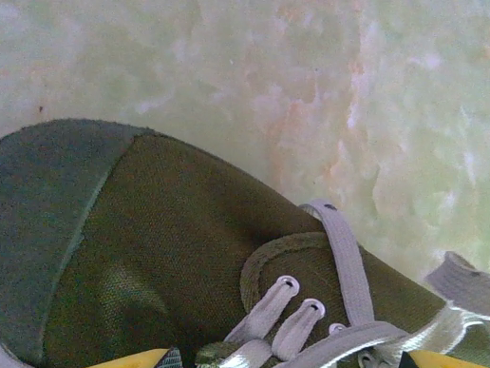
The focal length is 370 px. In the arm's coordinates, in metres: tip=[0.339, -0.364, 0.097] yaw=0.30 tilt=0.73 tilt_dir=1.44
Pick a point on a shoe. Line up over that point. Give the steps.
Shoe: at (130, 242)
Spot straight below the gripper: (263, 332)
Gap right in the picture ≈ -0.042 m
Gap up in the picture ≈ 0.028 m
Picture right, in the arm's axes = (cos(yaw), sin(yaw)) = (cos(0.30), sin(0.30)) = (0.955, 0.296)
Picture up, in the arm's axes = (-sin(yaw), cos(yaw)) = (-0.296, 0.955)
Move = gap right · picture right + gap up · picture up = -0.042 · (0.955, 0.296) + 0.028 · (-0.296, 0.955) = (-0.048, 0.014) m
Goal = tip + move = (0.339, -0.364) + (-0.048, 0.014) = (0.291, -0.350) m
Distance to move = √((-0.048)² + 0.014²) = 0.050 m
Lined up before the move (within 0.02 m)? 0.050 ≥ 0.02, so no
